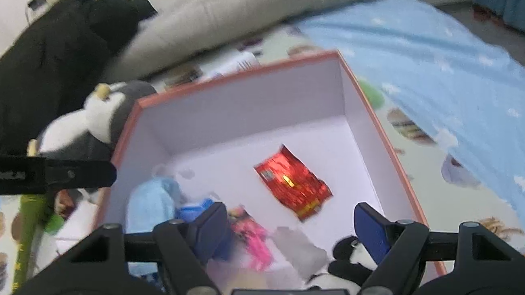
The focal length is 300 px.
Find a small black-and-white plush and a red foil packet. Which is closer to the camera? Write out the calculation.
Small black-and-white plush: pixel (346, 264), depth ≈ 29.5 cm
Red foil packet: pixel (292, 183), depth ≈ 37.1 cm
Depths: 29.5 < 37.1
Closer: small black-and-white plush
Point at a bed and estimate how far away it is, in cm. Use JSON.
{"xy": [467, 60], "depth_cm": 50.6}
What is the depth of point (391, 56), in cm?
55.7
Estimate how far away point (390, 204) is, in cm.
29.0
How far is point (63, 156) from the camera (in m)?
0.41
